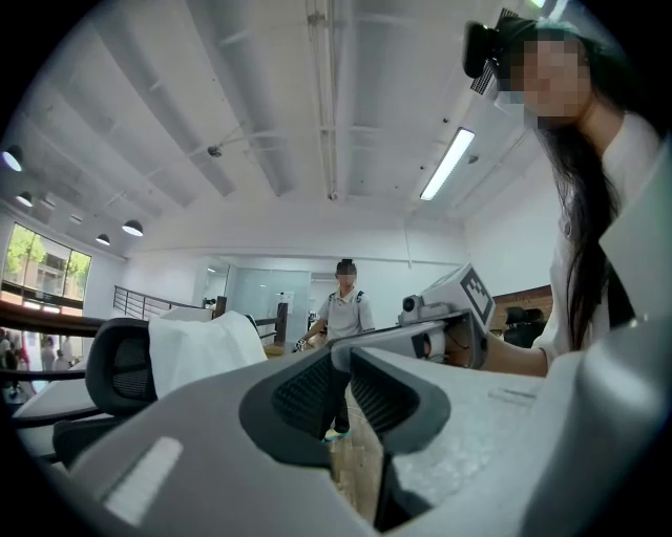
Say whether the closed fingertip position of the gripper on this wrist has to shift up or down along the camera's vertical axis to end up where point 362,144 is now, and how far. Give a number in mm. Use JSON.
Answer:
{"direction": "up", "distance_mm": 1922}

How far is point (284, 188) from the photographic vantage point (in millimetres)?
3071

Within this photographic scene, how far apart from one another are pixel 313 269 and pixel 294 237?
1.819 m

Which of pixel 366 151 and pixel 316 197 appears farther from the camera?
pixel 316 197

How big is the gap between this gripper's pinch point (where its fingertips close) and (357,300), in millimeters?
1247

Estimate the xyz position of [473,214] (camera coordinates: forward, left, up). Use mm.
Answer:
(2644, -2795, 1181)

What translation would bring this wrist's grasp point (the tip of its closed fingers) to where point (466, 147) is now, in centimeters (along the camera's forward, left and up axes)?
(106.4, -136.8, 139.2)

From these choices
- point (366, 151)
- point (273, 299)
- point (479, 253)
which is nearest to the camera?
point (366, 151)

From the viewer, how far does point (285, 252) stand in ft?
9.482

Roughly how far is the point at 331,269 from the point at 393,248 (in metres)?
2.212

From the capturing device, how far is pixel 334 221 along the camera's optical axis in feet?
9.874

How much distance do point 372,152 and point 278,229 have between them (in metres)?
2.173

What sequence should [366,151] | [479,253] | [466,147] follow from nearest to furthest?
1. [466,147]
2. [366,151]
3. [479,253]

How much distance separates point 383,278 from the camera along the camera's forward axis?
111.04 inches

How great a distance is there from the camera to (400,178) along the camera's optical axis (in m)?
2.504

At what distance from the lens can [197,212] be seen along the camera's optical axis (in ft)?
10.113

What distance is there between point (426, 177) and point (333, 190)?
171.3 cm

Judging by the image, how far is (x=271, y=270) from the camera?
4.630 metres

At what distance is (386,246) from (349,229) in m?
0.791

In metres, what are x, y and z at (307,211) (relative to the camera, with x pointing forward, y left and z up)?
(3.067, 0.652, 1.206)

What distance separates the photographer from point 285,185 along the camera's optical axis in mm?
2978

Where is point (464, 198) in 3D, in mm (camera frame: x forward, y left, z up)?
(2442, -2415, 1394)

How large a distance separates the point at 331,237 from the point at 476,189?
283.6cm

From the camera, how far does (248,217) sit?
9.994ft

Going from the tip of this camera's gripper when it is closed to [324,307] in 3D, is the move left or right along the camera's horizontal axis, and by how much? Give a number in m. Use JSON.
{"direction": "left", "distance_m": 0.145}

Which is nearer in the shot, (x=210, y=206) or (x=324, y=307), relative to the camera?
(x=324, y=307)
